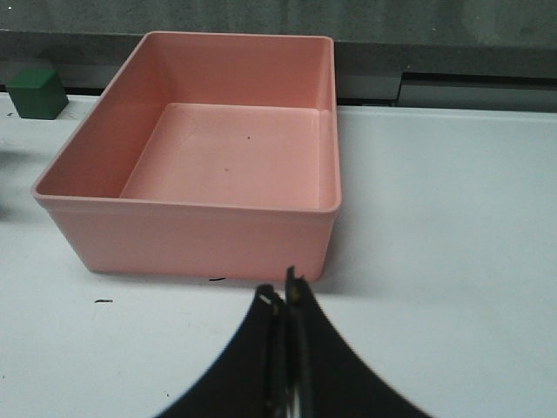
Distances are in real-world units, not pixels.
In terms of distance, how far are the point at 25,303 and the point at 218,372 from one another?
1.221 ft

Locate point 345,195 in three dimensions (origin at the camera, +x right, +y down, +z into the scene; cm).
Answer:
(7.8, -0.4, 48.1)

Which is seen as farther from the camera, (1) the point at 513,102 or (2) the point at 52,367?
(1) the point at 513,102

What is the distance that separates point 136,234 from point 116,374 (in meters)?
0.108

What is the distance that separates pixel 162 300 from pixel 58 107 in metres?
0.365

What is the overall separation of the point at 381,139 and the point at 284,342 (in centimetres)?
49.3

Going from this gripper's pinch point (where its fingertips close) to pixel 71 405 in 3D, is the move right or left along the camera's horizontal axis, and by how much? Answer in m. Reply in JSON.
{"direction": "left", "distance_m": 0.151}

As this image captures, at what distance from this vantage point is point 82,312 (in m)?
0.371

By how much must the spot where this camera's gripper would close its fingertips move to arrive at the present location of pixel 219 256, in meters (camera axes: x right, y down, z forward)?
(-0.051, 0.017, 0.252)

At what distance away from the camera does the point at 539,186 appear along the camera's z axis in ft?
1.616

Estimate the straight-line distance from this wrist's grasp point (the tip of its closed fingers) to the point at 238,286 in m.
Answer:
0.280

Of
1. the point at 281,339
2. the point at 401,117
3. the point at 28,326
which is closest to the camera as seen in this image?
the point at 281,339

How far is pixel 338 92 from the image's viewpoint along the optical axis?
624 millimetres

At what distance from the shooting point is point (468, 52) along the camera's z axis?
554 mm

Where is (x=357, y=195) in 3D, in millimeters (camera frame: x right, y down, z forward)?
(91, -4, 481)

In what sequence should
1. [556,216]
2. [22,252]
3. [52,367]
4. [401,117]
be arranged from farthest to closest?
[401,117] > [556,216] > [22,252] > [52,367]

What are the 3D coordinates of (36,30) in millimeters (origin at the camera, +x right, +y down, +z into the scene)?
(-316, -222, 573)

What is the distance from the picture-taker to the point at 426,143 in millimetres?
553

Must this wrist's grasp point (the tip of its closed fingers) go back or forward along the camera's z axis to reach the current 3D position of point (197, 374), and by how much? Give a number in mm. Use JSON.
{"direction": "forward", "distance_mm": 215}

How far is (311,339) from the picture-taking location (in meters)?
0.084

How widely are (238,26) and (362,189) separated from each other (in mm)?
289

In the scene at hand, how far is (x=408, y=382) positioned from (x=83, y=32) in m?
0.558

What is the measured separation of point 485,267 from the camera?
1.336 feet

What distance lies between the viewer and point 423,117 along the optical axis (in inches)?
23.46

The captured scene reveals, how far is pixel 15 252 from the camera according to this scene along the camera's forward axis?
418 mm

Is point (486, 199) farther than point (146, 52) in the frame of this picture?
No

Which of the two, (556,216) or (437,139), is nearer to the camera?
(556,216)
